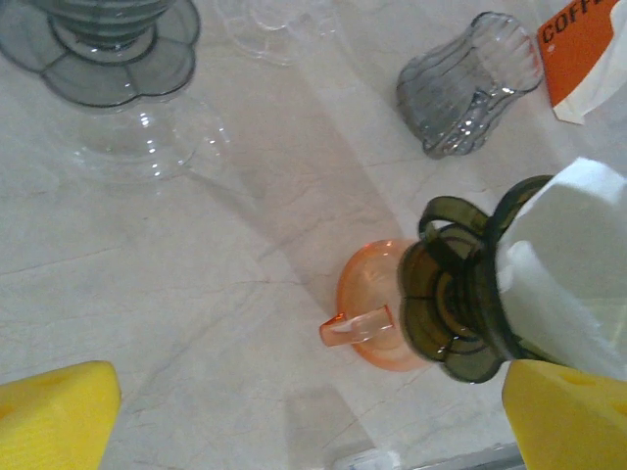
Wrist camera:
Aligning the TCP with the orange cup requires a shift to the right.
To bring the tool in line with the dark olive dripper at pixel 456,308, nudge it right.
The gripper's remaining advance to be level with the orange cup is 0.12m.
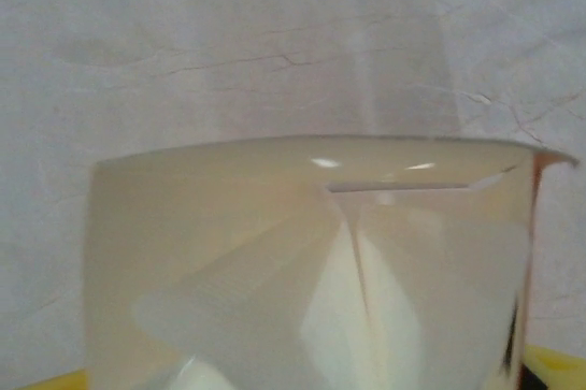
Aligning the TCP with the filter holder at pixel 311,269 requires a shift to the left.
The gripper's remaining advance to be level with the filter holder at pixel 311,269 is 0.06m.
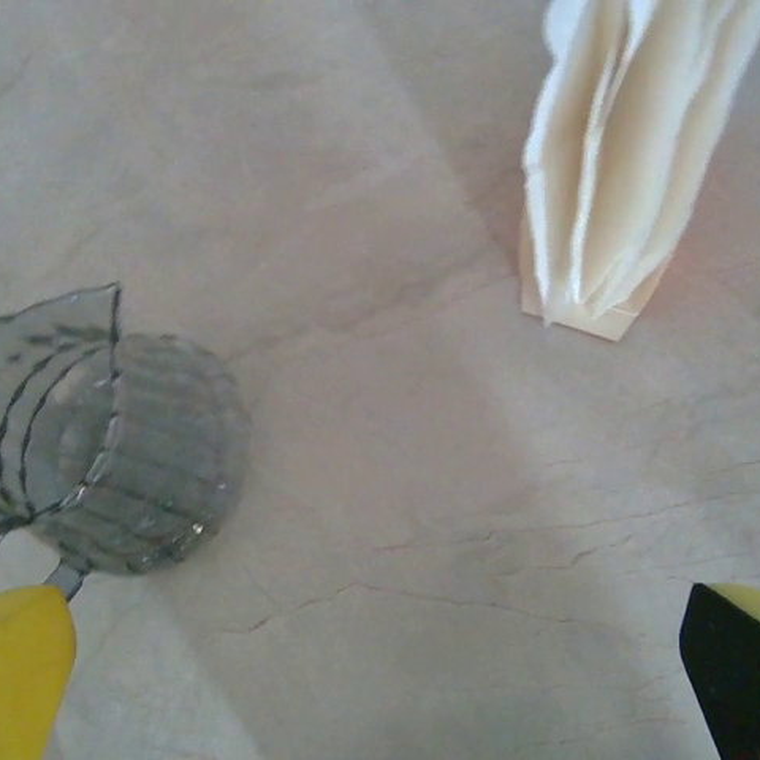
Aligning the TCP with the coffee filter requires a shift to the right.
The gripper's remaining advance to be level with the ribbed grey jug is 0.20m.
